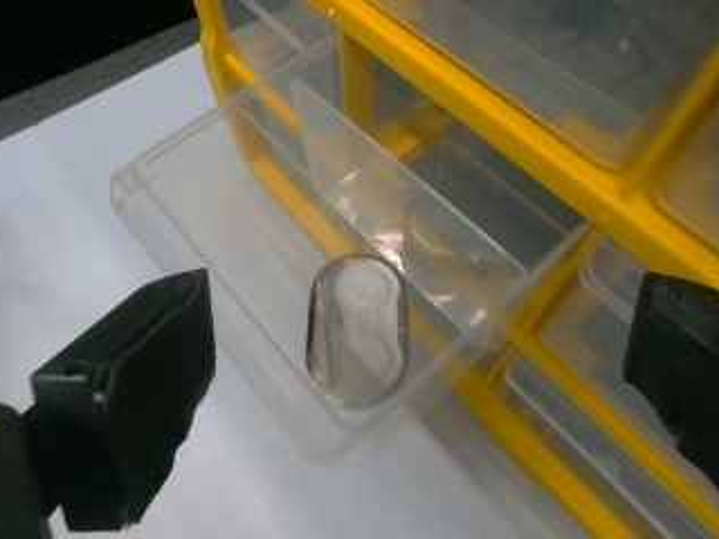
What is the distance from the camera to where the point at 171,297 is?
0.08 m

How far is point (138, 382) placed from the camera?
6.8cm

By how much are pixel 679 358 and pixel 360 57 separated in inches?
6.72

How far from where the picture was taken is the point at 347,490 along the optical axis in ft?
0.96

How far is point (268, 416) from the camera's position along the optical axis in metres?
0.32

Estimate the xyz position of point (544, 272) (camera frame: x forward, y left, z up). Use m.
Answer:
(0.139, -0.053, -0.001)

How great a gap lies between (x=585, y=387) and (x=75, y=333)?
1.084 ft

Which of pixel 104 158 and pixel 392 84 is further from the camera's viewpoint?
pixel 104 158

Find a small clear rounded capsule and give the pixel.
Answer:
(358,331)

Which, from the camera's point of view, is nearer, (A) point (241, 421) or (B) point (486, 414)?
(B) point (486, 414)

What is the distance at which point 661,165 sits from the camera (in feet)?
0.39

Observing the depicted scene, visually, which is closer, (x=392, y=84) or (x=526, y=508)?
(x=392, y=84)

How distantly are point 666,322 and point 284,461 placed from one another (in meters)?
0.27

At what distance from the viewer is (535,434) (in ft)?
0.91

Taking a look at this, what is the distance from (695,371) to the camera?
0.07 m

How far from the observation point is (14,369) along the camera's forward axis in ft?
1.11

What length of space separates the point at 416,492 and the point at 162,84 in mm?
422

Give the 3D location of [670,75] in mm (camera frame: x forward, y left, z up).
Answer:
(108, -71, 44)
